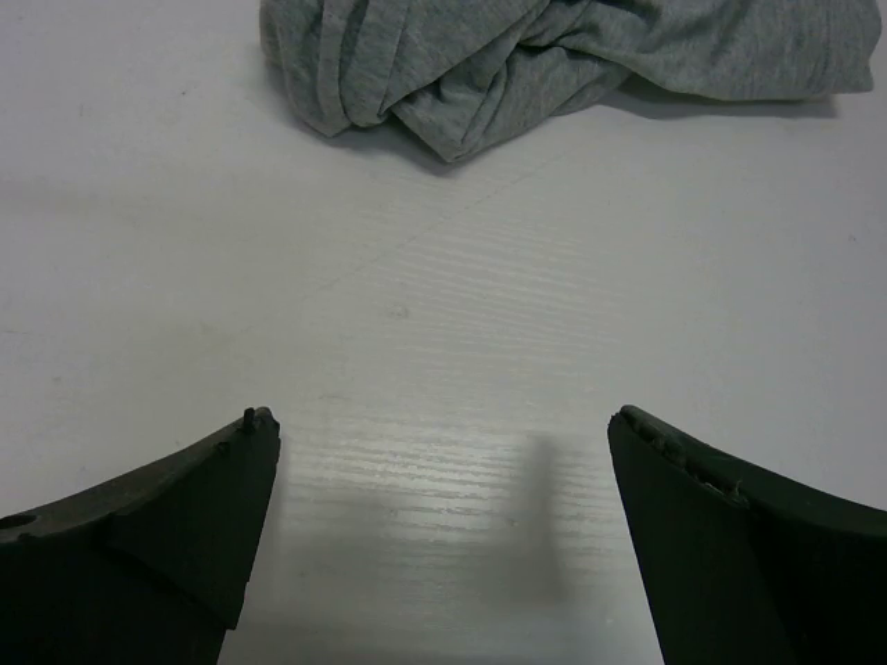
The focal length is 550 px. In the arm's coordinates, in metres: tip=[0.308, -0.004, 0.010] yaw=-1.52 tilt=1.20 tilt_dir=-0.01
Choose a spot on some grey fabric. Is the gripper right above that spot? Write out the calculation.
Grey fabric: pixel (476, 72)
Going straight down, the gripper lands at: (431, 438)
Offset right in the image ≈ 0.012 m
Offset up in the image ≈ 0.122 m
Image right, in the arm's axes = (cos(yaw), sin(yaw)) = (cos(-1.52), sin(-1.52)) = (0.051, -0.999)
Image up, in the arm's axes = (-sin(yaw), cos(yaw)) = (0.999, 0.051)
Move = offset right × image right + offset up × image up = 0.012 × (0.051, -0.999) + 0.122 × (0.999, 0.051) = (0.122, -0.006) m
Target = tip + move = (0.308, -0.004) + (0.122, -0.006) = (0.430, -0.010) m
Length of the move = √(0.122² + (-0.006)²) = 0.122 m
Lined up (within 0.02 m)? 0.122 ≥ 0.02, so no
